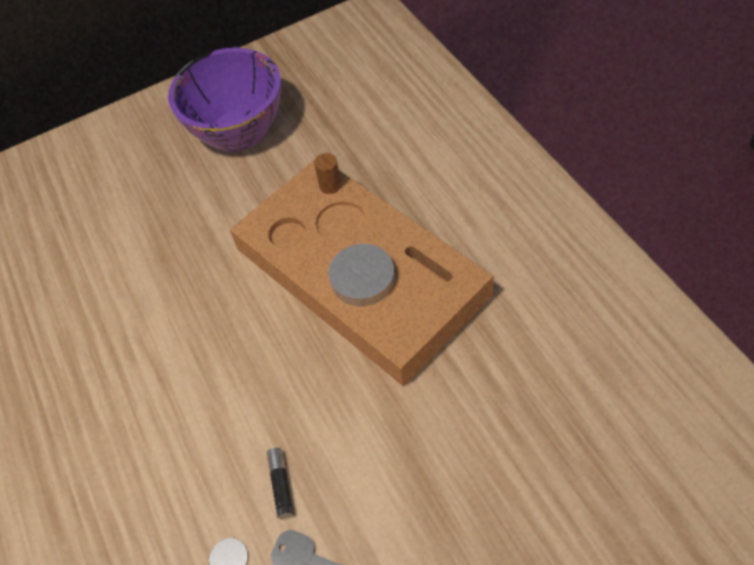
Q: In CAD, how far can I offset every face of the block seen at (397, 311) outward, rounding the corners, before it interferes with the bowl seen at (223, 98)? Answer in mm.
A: 55
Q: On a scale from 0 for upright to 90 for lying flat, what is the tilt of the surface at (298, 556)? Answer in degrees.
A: 90
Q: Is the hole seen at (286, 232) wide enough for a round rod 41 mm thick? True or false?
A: false
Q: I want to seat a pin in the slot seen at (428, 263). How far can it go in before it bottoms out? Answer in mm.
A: 15
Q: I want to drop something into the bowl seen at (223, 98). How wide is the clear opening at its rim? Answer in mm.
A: 86
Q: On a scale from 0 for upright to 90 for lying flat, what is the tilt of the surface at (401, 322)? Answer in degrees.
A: 90
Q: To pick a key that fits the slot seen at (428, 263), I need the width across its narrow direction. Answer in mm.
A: 9
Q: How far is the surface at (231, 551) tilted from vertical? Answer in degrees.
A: 90
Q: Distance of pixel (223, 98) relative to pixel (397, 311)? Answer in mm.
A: 281
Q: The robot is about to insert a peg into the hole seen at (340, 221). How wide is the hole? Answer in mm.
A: 38
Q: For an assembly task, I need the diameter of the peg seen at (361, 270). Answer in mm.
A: 46
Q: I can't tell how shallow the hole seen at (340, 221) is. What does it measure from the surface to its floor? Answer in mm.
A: 4
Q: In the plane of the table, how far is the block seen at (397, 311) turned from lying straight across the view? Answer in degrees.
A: 44
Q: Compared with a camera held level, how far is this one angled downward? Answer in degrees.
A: 57
